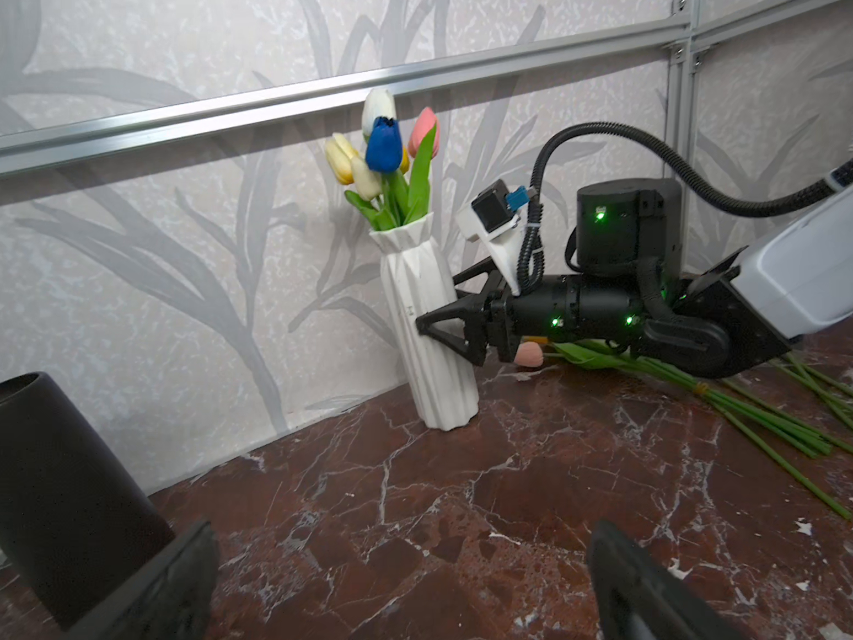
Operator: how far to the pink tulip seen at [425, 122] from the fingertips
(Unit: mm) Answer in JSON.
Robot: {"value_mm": 371}
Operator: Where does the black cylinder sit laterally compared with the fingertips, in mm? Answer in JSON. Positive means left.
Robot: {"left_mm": 268}
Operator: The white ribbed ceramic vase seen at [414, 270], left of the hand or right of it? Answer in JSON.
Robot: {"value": "right"}
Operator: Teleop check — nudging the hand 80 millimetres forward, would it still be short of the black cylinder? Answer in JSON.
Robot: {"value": true}
